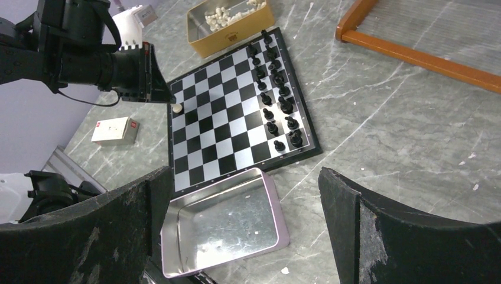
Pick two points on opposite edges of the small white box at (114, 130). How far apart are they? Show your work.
True size ≈ 6.2 cm
Edge pixels: (114, 118), (116, 145)
Size in the image = √((116 − 114)² + (145 − 118)²) = 27 px
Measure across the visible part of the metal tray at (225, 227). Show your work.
True size ≈ 12.0 cm
Edge pixels: (207, 187), (228, 261)
Size in the image = √((228 − 207)² + (261 − 187)²) = 77 px
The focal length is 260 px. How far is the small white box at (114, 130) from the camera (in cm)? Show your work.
Distance from the camera = focal length × true size ÷ size in the image = 260 × 6.2 ÷ 27 = 59.7 cm
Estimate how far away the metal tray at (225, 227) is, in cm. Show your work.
Distance from the camera = focal length × true size ÷ size in the image = 260 × 12.0 ÷ 77 = 40.5 cm
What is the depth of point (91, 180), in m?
0.598
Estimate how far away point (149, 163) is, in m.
0.545
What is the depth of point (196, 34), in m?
0.610
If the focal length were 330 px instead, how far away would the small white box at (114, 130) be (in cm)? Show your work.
Distance from the camera = focal length × true size ÷ size in the image = 330 × 6.2 ÷ 27 = 75.8 cm
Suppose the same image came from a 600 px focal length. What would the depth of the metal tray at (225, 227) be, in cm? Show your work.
Distance from the camera = focal length × true size ÷ size in the image = 600 × 12.0 ÷ 77 = 93.5 cm
